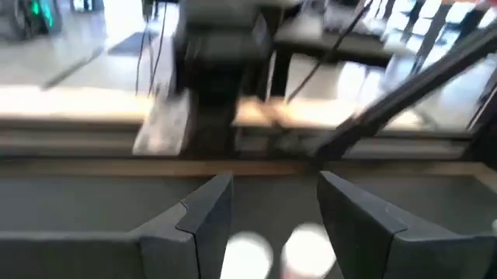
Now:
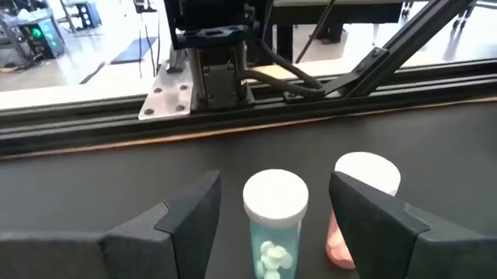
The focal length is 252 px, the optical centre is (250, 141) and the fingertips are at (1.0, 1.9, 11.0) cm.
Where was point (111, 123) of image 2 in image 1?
[104, 149]
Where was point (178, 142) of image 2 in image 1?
[165, 179]
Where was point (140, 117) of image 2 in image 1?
[134, 151]
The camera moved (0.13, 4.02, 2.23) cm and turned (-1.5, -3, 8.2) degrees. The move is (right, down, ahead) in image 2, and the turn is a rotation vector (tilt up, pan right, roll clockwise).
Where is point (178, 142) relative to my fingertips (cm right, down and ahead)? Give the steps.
Same point in image 1: (165, 179)
Lens distortion: small
With the camera's turn undone = (165, 179) rotated by (1.5, 3, -8.2) degrees = (185, 182)
Parallax in y = 182 - 142 = 40 px
Pixels from centre = 182 - 141 = 41 px
Depth = (focal length · move down - pixels from centre · move ahead) / parallax = (252 · 4.02 - 41 · 2.23) / 40 = (1013.04 - 91.43) / 40 = 921.61 / 40 = 23.0 cm
Right of the camera = (x - centre x) · depth / focal length = (178 - 250) · 23.0 / 252 = -6.6 cm
Down from the camera = (y - centre y) · depth / focal length = (142 - 141) · 23.0 / 252 = 0.1 cm
Offset = (right, down, depth) - fingertips = (-6.6, 0.1, 23.0) - (1.0, 1.9, 11.0) = (-7.6, -1.8, 12.0) cm
Between the fingers? no
